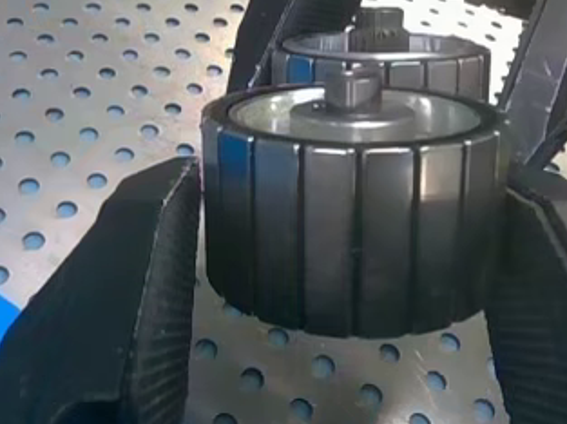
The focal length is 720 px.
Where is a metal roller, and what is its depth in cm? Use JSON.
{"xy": [355, 189], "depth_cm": 8.5}
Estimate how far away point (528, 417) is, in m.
0.083
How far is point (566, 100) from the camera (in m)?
0.114
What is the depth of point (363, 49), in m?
0.121
